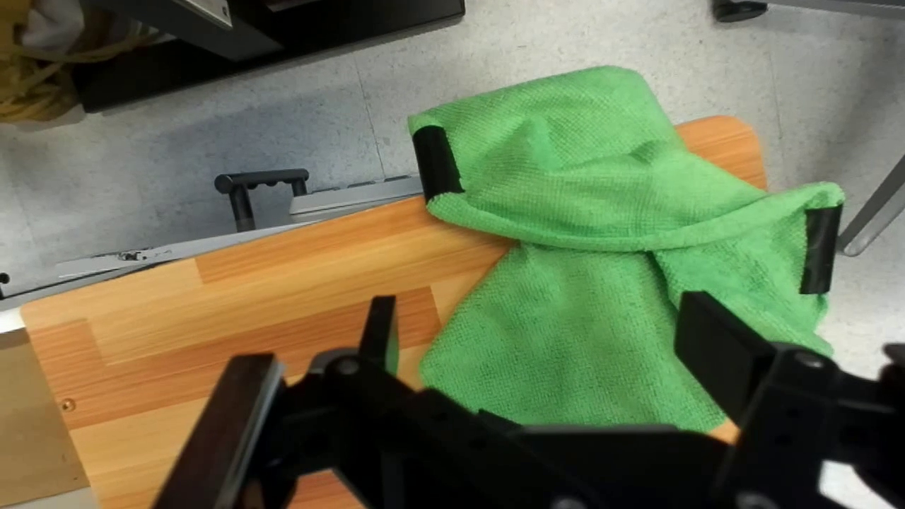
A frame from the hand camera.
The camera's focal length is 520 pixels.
> position of the short black strip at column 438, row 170 wrt camera, x right, y down, z forward, units meters?
(-0.008, -0.044, 0.265)
